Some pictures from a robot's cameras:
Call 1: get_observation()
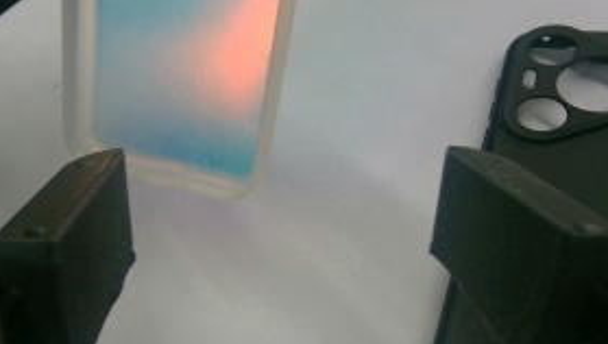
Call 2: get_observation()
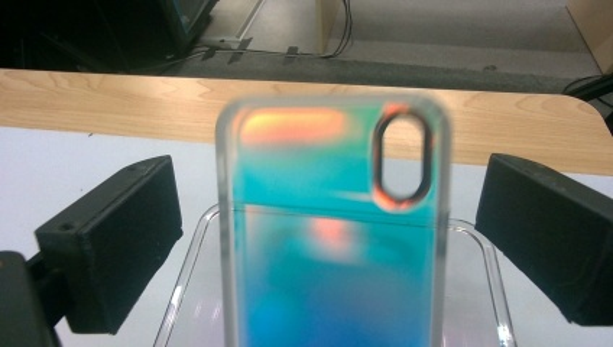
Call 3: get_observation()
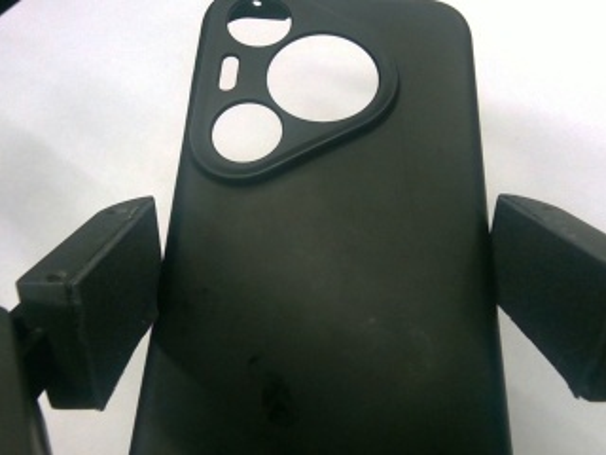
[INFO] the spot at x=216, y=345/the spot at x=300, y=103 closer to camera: The spot at x=216, y=345.
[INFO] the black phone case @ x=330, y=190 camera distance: 8.8cm.
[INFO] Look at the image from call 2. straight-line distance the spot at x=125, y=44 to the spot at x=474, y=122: 135.8cm.
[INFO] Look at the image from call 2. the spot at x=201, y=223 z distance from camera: 19.8cm.
